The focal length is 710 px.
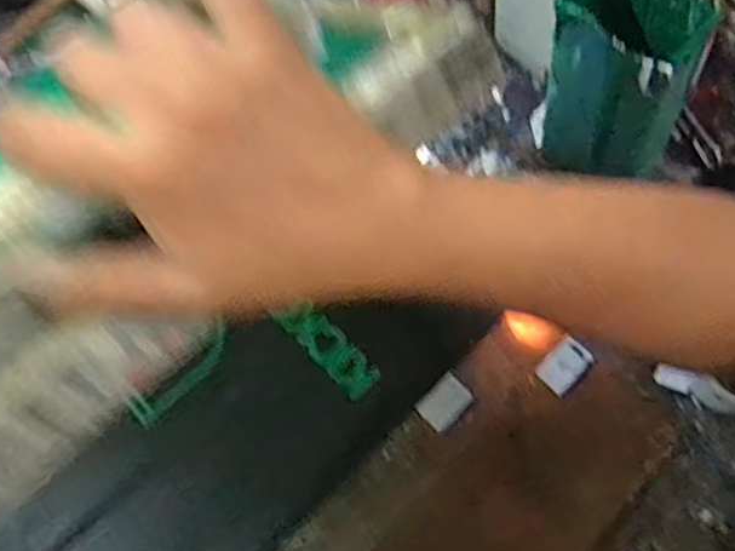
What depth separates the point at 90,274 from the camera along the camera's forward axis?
0.863 ft

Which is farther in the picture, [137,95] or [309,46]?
[309,46]

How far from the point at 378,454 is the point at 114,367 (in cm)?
30.2

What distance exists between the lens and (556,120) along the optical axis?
54.5 cm

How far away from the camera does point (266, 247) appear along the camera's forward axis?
0.870 ft

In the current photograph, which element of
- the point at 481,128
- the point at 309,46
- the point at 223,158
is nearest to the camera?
the point at 223,158

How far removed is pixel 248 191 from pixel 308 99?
0.134 ft

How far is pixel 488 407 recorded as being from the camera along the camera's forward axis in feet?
1.838

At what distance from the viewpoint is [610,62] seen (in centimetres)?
44.6

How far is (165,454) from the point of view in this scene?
0.595m

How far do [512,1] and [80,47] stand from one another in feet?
1.424

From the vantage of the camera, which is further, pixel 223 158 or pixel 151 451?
pixel 151 451

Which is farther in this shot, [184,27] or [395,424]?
[395,424]

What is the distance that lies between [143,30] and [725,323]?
0.873 ft

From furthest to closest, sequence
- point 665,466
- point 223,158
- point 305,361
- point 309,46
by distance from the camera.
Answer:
point 305,361
point 665,466
point 309,46
point 223,158

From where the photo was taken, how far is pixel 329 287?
28.4cm

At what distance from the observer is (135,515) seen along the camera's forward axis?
1.908 ft

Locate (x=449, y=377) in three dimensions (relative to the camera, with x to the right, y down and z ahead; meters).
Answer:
(0.067, 0.082, 0.566)

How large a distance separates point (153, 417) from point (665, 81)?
1.512 feet

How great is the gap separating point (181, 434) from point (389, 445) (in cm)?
16.8

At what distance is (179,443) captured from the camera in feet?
1.955

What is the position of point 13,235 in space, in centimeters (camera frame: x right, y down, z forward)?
(-11.7, -1.3, 26.1)

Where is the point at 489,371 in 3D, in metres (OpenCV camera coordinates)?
(0.099, 0.077, 0.563)
